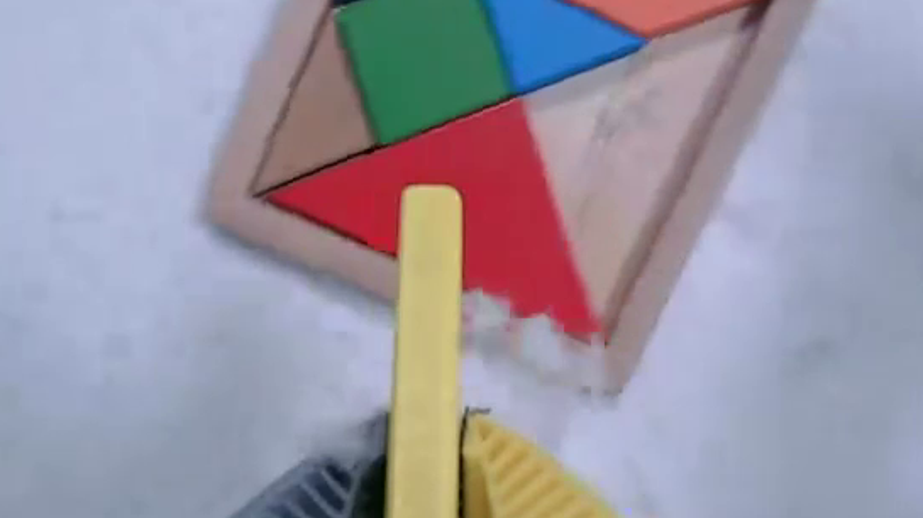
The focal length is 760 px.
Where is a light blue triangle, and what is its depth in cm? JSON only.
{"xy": [551, 41], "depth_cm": 19.7}
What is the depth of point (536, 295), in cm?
20.7
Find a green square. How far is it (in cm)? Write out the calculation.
Position in the image: (419, 43)
Endpoints: (356, 75), (489, 31)
Span in the image = sqrt((489 - 356)^2 + (75 - 31)^2) = 140 px
True span ≈ 3.6 cm
Distance = focal length * true span / span in the image = 760 * 3.6 / 140 = 19.5 cm
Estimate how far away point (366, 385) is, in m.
0.216
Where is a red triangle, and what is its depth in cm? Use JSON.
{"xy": [517, 258], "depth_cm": 20.5}
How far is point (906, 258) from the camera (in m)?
0.206
